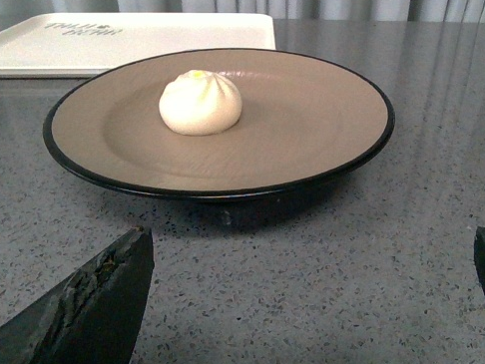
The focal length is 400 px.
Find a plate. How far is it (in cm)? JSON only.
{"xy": [315, 120], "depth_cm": 29.3}
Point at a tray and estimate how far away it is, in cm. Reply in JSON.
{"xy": [63, 45], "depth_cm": 53.9}
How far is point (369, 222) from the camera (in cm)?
23.3
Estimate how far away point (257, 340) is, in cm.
16.8
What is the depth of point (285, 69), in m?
0.342
